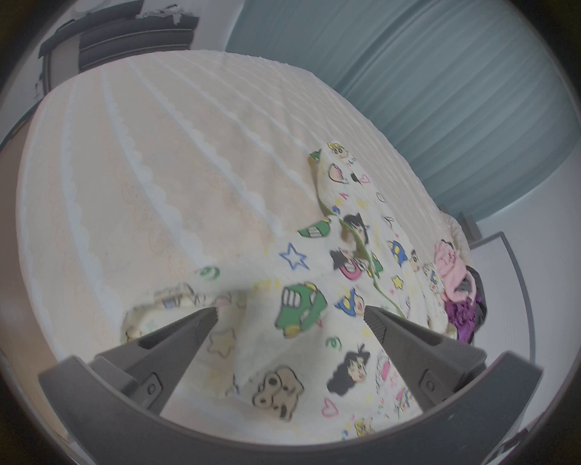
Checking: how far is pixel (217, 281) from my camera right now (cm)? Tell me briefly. Somewhere near 10.6 centimeters.
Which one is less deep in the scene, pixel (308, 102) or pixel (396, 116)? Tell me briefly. It's pixel (308, 102).
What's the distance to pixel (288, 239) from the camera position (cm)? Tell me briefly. Approximately 15.1 centimeters.
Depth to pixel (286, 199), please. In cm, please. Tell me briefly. About 18.1 centimeters.
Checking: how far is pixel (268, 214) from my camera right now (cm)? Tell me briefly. Depth: 16.1 centimeters.
